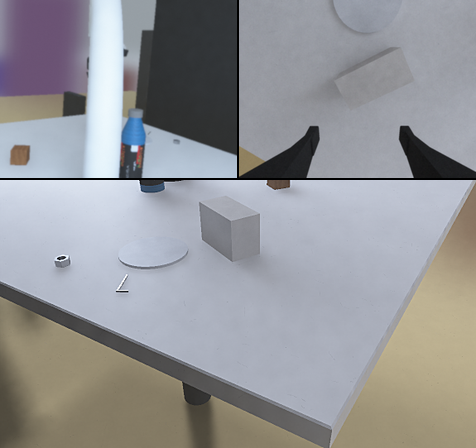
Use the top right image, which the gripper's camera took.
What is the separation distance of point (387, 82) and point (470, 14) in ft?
0.57

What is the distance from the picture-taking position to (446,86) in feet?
0.90

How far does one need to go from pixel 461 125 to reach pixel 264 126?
1.207 ft

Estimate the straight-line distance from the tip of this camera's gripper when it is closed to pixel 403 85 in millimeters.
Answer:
100

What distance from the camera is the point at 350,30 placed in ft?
0.82

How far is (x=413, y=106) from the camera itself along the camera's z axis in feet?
0.93

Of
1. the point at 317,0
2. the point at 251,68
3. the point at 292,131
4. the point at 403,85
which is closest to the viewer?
the point at 403,85

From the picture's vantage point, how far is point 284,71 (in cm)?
26.7

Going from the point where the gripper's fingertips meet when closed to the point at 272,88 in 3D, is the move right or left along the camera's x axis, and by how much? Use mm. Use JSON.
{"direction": "left", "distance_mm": 151}

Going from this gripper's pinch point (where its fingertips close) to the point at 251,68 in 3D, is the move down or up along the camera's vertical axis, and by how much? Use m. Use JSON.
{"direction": "up", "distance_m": 0.073}

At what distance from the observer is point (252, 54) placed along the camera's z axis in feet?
0.85

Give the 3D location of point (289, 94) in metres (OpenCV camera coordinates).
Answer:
(-0.120, 0.009, 0.278)

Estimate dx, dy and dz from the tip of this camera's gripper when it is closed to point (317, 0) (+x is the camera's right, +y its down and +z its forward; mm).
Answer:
(-62, -173, 98)

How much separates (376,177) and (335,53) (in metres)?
0.26

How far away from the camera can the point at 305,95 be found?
0.912 feet

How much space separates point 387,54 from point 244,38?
229 mm

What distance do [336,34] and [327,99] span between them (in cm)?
11.3

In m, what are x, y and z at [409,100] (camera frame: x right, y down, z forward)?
(0.093, 0.020, 0.280)

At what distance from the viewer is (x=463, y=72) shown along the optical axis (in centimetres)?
26.6

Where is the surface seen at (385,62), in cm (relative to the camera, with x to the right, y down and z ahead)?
(3.5, -3.3, 20.1)

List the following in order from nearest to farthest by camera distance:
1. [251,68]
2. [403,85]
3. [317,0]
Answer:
[403,85]
[317,0]
[251,68]

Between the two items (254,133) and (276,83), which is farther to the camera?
(254,133)

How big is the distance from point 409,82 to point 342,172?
235 millimetres

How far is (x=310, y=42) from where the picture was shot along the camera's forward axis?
10.02 inches

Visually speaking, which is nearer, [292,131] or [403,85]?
[403,85]

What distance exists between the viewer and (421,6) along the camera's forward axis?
0.788ft
